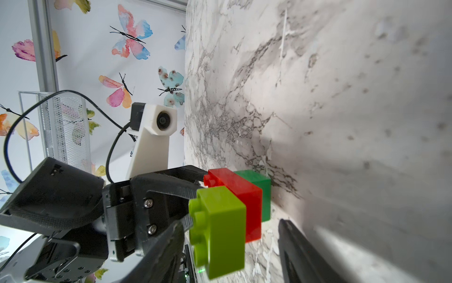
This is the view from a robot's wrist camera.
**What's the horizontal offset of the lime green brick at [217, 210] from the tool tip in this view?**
left 0.5 cm

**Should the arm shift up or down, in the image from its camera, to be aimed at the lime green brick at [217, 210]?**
up

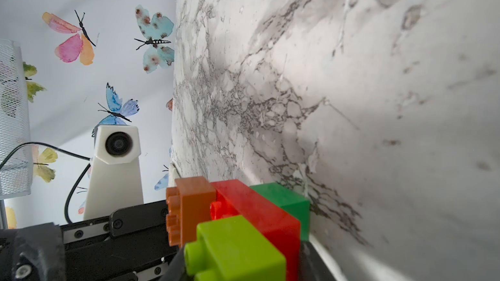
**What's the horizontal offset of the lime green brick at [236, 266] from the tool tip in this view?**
left 0.2 cm

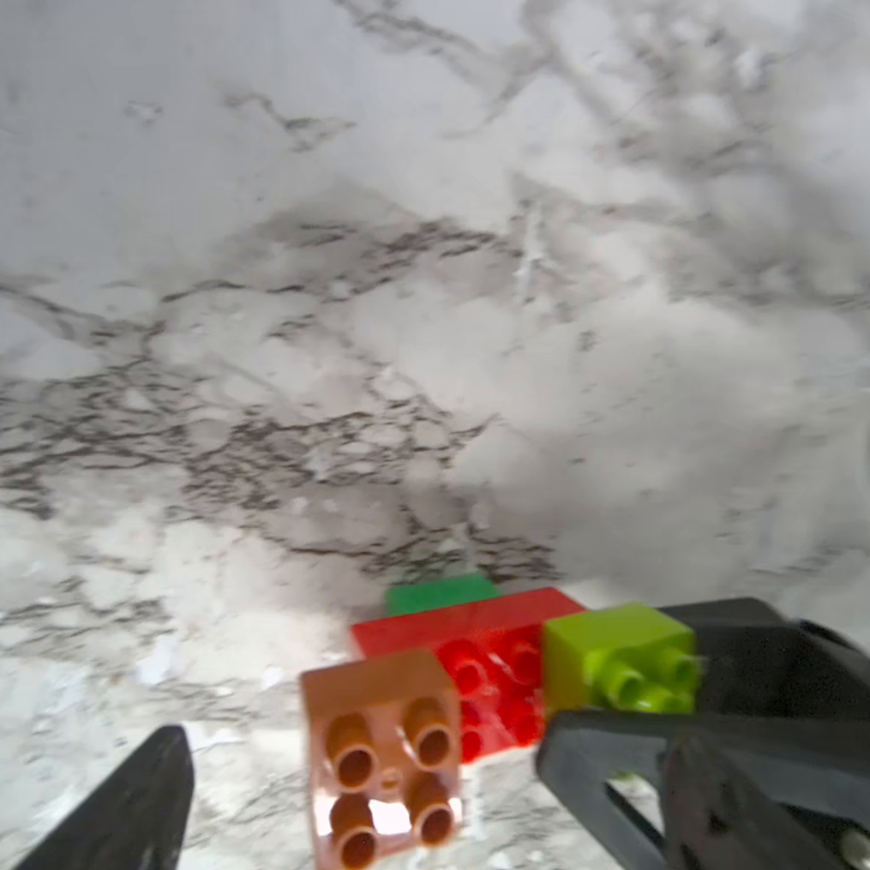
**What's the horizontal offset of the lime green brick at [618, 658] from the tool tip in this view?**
right 4.5 cm

